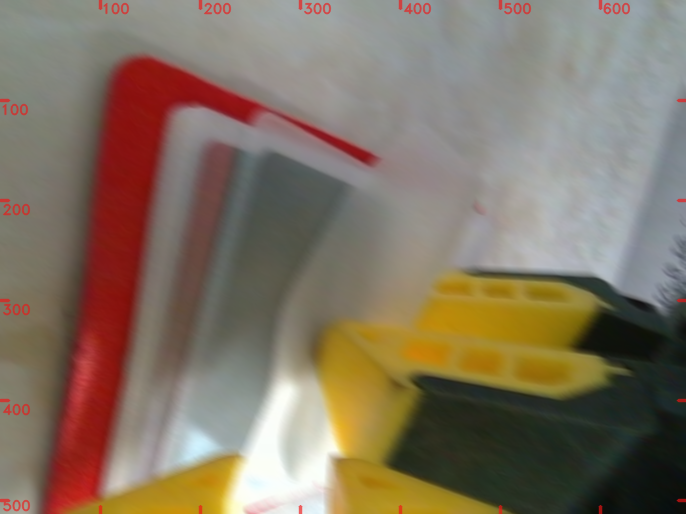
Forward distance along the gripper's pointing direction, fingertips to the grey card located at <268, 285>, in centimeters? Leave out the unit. 3.3
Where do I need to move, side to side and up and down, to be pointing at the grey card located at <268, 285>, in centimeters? left by 0.5, then up by 2.6
